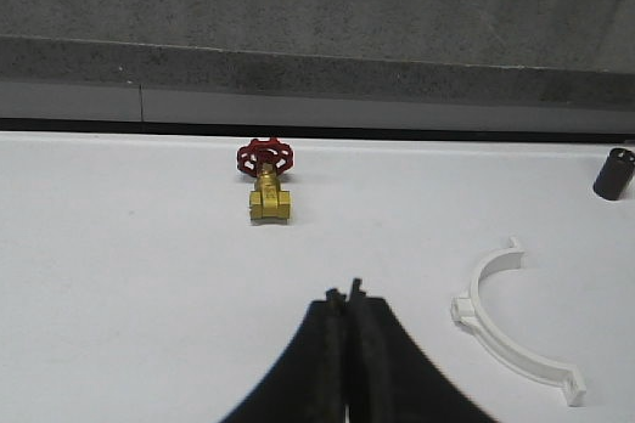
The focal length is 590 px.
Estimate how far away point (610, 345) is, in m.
0.465
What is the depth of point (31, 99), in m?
0.561
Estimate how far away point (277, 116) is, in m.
0.616
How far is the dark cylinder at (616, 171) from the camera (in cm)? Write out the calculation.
True span ≈ 5.2 cm
Endpoints: (603, 198), (628, 150)
Span in pixels = sqrt((628 - 603)^2 + (198 - 150)^2) = 54 px
Depth = focal length * true span / span in pixels = 590 * 5.2 / 54 = 56.8 cm
